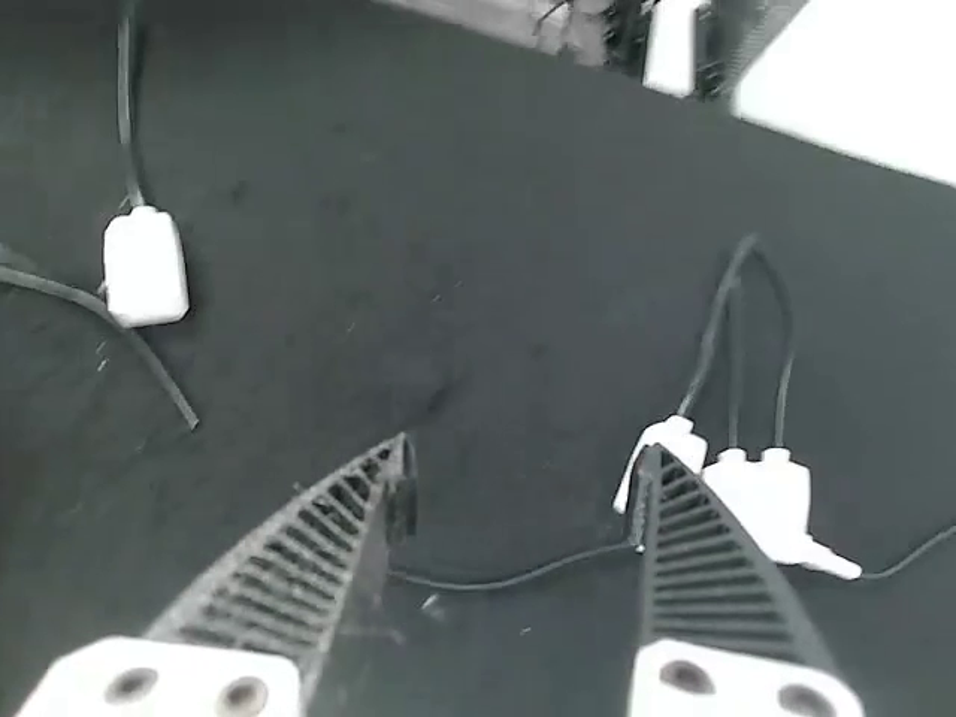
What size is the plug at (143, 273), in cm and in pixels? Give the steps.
True span ≈ 5.8 cm
Endpoints: (137, 206), (149, 325)
Apparent span = √((149 - 137)² + (325 - 206)²) = 120 px
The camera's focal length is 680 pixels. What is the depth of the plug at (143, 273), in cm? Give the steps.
Depth = focal length · true span / apparent span = 680 · 5.8 / 120 = 32.9 cm
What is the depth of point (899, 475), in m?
0.382
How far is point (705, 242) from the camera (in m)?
0.395
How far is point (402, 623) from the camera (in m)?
0.317
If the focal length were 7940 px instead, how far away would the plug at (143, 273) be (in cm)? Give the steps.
Depth = focal length · true span / apparent span = 7940 · 5.8 / 120 = 383.8 cm
